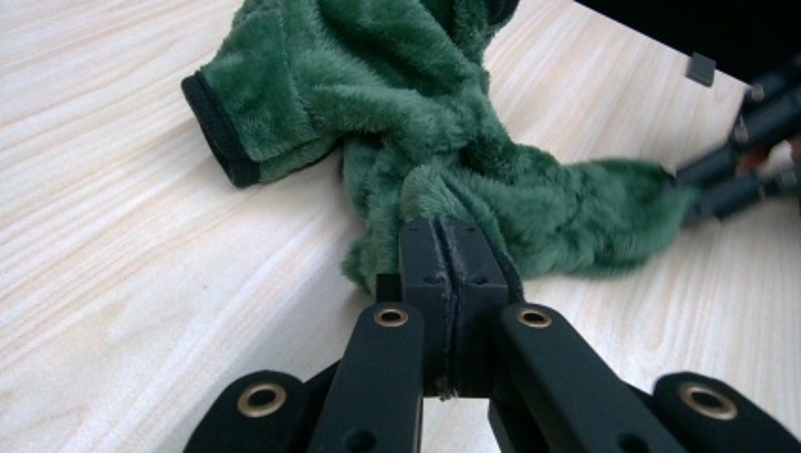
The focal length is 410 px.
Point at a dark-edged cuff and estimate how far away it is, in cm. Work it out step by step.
Pixel: (221, 127)
Edge pixels: (186, 78), (250, 184)
Apparent size = √((250 - 186)² + (184 - 78)²) = 124 px
Actual size ≈ 5.0 cm
Distance = focal length · actual size / apparent size = 410 · 5.0 / 124 = 16.5 cm
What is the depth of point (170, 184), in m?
0.185
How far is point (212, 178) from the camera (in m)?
0.191
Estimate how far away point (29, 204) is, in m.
0.167
